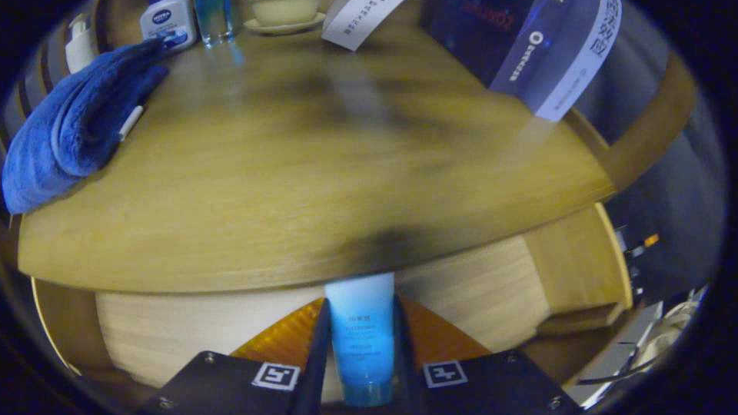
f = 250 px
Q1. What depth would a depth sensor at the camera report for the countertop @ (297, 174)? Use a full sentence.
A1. In camera coordinates, the countertop @ (297, 174) has a depth of 10.3 centimeters.

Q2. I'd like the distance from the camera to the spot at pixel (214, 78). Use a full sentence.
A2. Looking through the camera, the spot at pixel (214, 78) is about 14.0 centimeters away.

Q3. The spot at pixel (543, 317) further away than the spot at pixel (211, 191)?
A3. Yes.

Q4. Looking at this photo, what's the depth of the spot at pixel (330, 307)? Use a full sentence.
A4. The z-distance from the camera to the spot at pixel (330, 307) is 13.2 centimeters.

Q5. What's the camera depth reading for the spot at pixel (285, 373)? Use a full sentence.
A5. From where the picture was taken, the spot at pixel (285, 373) is about 6.0 centimeters away.

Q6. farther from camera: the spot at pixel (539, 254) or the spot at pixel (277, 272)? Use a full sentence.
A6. Comparing how far the spot at pixel (539, 254) and the spot at pixel (277, 272) are from the camera, the farther is the spot at pixel (539, 254).

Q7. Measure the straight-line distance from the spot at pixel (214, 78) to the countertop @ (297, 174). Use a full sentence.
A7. In the real scene, the spot at pixel (214, 78) and the countertop @ (297, 174) are separated by 13.5 centimeters, point to point.

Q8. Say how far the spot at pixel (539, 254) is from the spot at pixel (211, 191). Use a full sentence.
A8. The estimated distance from the spot at pixel (211, 191) to the spot at pixel (539, 254) is 27.1 centimeters.

